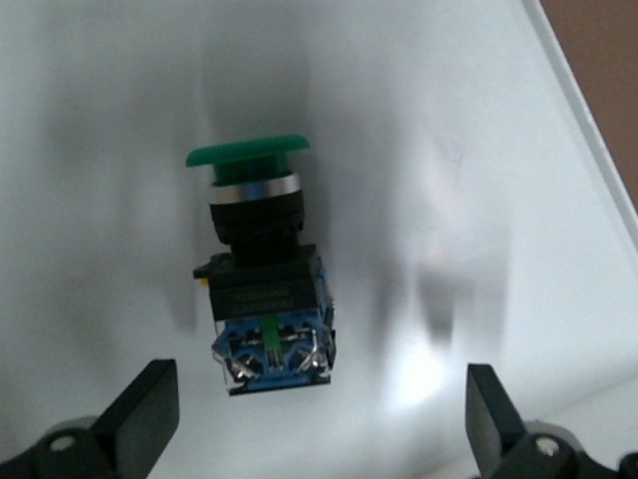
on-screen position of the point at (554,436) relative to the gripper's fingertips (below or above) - Below.
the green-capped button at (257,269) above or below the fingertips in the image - Above.
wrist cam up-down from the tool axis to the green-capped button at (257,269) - Up: 3.7 cm.
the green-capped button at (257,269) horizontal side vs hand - Left.
